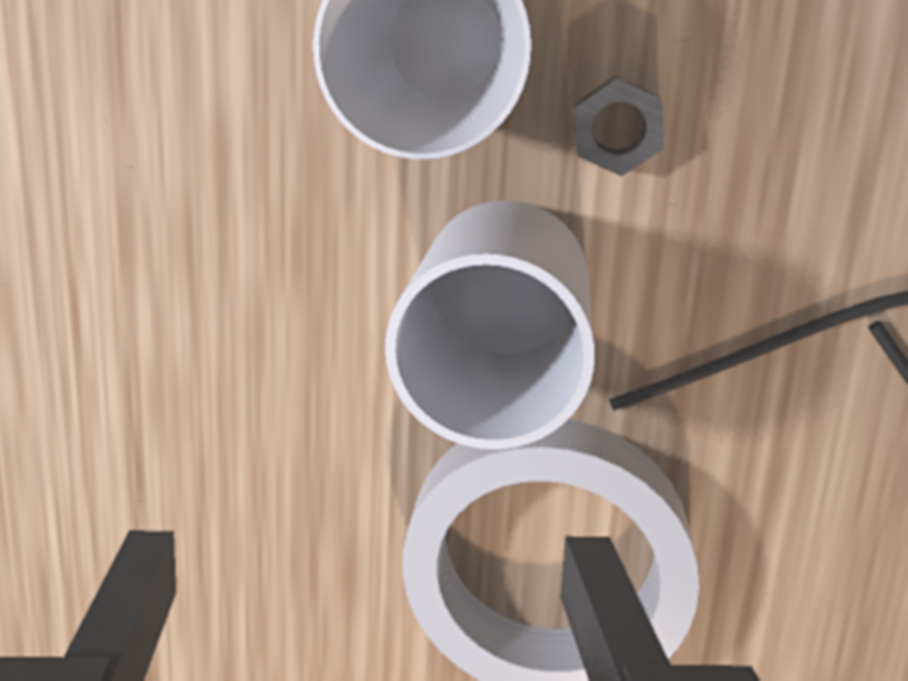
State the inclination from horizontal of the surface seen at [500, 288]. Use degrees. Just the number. 0
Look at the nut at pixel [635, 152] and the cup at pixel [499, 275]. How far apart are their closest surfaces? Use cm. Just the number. 2.2
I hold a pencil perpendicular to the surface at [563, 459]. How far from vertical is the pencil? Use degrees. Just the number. 1
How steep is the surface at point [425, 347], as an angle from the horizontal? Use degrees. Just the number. 90
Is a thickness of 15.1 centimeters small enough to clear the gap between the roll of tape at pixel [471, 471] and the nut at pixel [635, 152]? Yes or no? No
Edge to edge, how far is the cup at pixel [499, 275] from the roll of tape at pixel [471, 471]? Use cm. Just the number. 2.4
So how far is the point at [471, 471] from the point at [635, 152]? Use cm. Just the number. 11.7
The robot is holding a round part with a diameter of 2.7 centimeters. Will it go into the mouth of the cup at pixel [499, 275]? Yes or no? Yes
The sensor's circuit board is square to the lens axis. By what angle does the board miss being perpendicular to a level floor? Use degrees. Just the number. 68
